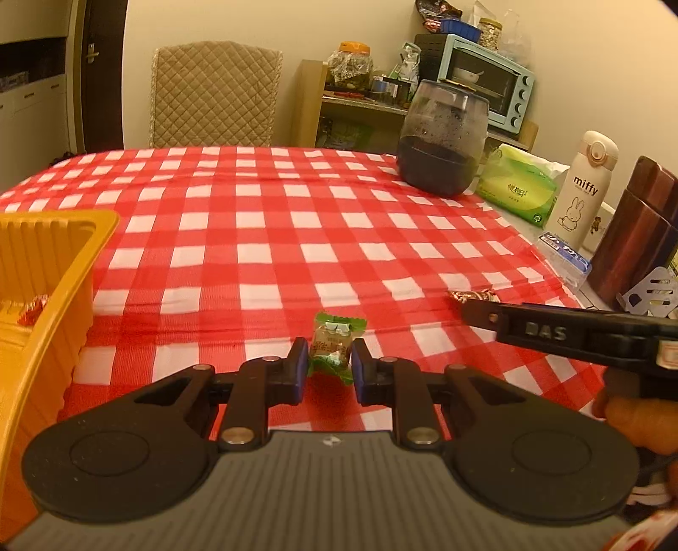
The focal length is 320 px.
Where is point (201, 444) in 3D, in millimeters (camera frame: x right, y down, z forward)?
(-27, 36, 53)

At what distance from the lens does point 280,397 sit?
96mm

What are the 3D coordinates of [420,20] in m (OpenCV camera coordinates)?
(0.380, -1.040, 0.994)

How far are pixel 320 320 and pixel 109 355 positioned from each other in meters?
0.130

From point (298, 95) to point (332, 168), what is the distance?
0.804 metres

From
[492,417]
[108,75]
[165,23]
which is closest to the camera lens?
[492,417]

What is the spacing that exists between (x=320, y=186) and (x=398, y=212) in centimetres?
9.9

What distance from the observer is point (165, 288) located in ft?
0.662

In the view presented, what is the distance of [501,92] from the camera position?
0.975 meters

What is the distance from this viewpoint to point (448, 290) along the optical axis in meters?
0.250

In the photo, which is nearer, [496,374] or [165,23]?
[496,374]

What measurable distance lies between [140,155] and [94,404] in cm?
40.7

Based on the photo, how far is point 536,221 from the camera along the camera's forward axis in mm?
435

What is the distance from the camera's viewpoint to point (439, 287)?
0.831ft

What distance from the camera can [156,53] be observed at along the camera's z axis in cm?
70.9

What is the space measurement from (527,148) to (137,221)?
1351mm

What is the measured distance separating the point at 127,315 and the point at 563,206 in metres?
0.508

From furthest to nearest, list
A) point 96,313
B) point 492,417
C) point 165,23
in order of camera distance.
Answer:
1. point 165,23
2. point 96,313
3. point 492,417

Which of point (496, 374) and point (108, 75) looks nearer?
point (496, 374)

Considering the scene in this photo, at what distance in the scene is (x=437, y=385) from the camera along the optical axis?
0.090 m

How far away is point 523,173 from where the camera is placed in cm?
43.3

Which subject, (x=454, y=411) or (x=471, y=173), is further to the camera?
(x=471, y=173)

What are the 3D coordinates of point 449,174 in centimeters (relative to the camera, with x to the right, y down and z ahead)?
(16.6, -12.8, 40.5)
